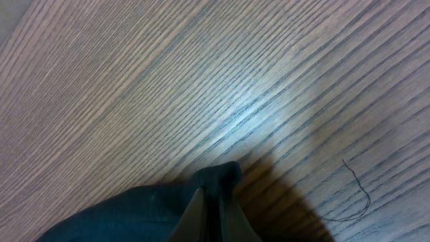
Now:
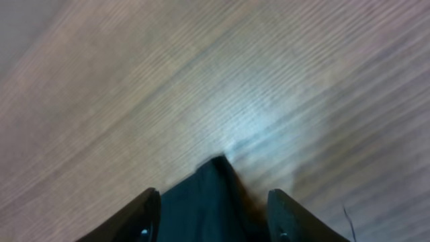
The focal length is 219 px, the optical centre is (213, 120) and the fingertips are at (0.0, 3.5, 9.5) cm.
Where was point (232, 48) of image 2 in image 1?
[223, 15]
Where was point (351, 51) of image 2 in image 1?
[343, 4]
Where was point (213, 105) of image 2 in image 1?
[209, 74]
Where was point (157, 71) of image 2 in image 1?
[147, 47]
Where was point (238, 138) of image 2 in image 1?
[238, 104]
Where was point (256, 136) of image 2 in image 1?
[257, 100]
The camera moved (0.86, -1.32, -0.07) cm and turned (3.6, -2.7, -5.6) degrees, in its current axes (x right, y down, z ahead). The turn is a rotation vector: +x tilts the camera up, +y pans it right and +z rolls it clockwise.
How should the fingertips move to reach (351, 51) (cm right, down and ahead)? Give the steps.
In image 1: (343, 4)
Lens distortion: small
Corrected for the turn = (343, 4) rotated by (-3.6, 2.7, 5.6) degrees = (363, 31)
Parallax in y = 31 - 51 = -20 px
Pixels from centre = 31 - 120 = -89 px
Depth = (focal length * move down - pixels from centre * move ahead) / parallax = (219 * (-1.32) - (-89) * (-0.07)) / (-20) = (-289.08 - 6.23) / (-20) = -295.31 / (-20) = 14.8 cm
Right of the camera = (x - centre x) * depth / focal length = (351 - 213) * 14.8 / 219 = 9.3 cm
Down from the camera = (y - centre y) * depth / focal length = (51 - 120) * 14.8 / 219 = -4.7 cm
Offset = (right, down, depth) - fingertips = (9.3, -4.7, 14.8) - (0.0, 3.5, 9.5) = (9.3, -8.2, 5.3) cm
If I closed now, would that point be between the fingertips? no
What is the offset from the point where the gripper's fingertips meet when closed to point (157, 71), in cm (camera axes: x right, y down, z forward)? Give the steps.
In image 1: (147, 47)
Lens distortion: small
Corrected for the turn = (147, 47) rotated by (-3.6, 2.7, 5.6) degrees = (166, 57)
Parallax in y = 57 - 71 = -14 px
Pixels from centre = 57 - 120 = -63 px
Depth = (focal length * move down - pixels from centre * move ahead) / parallax = (219 * (-1.32) - (-63) * (-0.07)) / (-14) = (-289.08 - 4.41) / (-14) = -293.49 / (-14) = 21.0 cm
Right of the camera = (x - centre x) * depth / focal length = (157 - 213) * 21.0 / 219 = -5.4 cm
Down from the camera = (y - centre y) * depth / focal length = (71 - 120) * 21.0 / 219 = -4.7 cm
Offset = (right, down, depth) - fingertips = (-5.4, -4.7, 21.0) - (0.0, 3.5, 9.5) = (-5.4, -8.2, 11.5) cm
If I closed now, would that point be between the fingertips? no
